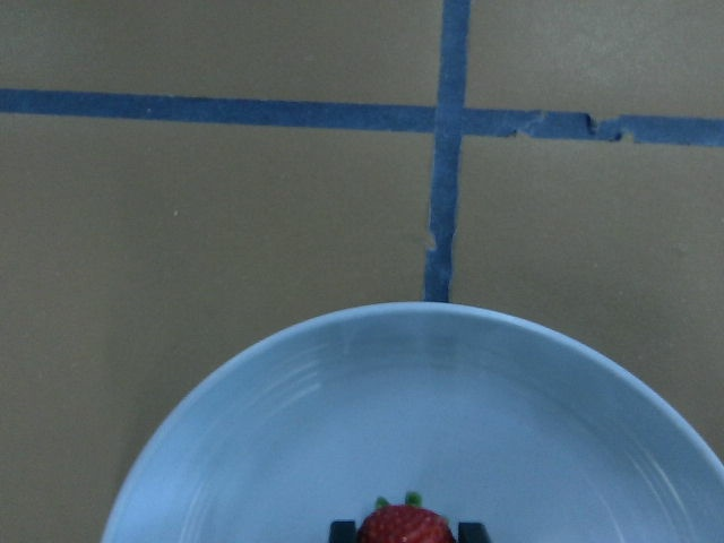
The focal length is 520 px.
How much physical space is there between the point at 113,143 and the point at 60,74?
3.7 cm

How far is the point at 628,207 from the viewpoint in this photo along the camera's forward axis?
0.176 meters

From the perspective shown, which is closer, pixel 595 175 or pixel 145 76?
pixel 595 175

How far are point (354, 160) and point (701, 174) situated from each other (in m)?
0.117

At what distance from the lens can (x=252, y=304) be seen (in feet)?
0.613

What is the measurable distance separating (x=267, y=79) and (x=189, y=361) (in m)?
0.107

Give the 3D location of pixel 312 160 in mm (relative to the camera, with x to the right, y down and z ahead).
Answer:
(-18, -40, 189)

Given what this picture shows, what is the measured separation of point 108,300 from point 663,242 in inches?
7.72

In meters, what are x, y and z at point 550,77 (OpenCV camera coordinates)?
(0.065, -0.067, 0.183)

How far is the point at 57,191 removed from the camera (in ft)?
0.651

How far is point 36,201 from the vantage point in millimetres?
199

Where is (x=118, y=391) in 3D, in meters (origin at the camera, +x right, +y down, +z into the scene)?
(-0.089, 0.044, 0.190)

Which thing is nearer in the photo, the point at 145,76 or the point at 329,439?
the point at 329,439

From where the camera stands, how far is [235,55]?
19.5cm

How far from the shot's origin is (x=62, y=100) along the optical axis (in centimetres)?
20.1

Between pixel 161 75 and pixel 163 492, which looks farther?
pixel 161 75

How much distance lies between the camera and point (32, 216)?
0.652ft

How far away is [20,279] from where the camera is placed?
19.7 cm

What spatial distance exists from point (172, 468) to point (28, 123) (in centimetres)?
14.3

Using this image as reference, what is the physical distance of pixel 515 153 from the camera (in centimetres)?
18.2

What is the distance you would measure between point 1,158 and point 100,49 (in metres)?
0.057
